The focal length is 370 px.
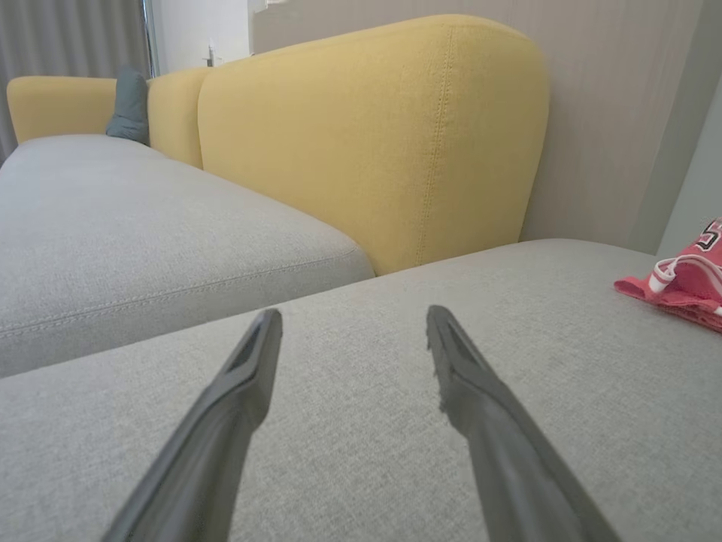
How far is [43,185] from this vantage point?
2.432 feet

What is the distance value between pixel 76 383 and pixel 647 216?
2.737ft

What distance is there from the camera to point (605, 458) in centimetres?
16.5

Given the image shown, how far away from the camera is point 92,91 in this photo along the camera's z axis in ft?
6.659

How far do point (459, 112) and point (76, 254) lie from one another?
0.529 m

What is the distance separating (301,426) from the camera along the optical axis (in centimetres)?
17.4

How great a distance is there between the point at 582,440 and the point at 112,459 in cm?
21.8

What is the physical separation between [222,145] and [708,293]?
1191mm

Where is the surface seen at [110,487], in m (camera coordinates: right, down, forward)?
(-0.102, 0.088, 0.139)

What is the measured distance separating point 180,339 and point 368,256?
437mm

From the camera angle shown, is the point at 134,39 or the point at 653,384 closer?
the point at 653,384

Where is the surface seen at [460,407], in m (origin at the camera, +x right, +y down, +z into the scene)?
(0.022, 0.030, 0.079)

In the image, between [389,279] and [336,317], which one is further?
[389,279]

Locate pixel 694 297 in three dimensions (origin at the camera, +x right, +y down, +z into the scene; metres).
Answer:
(0.276, 0.022, 0.299)

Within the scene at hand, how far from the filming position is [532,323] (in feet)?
0.920

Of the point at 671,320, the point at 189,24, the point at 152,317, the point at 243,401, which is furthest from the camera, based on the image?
the point at 189,24

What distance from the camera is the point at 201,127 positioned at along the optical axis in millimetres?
1314

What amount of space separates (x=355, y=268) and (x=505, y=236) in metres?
0.309

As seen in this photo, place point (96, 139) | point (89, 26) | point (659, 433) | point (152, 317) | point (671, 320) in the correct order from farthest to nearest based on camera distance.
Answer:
point (89, 26) → point (96, 139) → point (152, 317) → point (671, 320) → point (659, 433)

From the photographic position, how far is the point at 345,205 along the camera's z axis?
0.688 m

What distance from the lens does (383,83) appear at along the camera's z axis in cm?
57.8

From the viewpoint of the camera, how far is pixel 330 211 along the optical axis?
2.392 feet
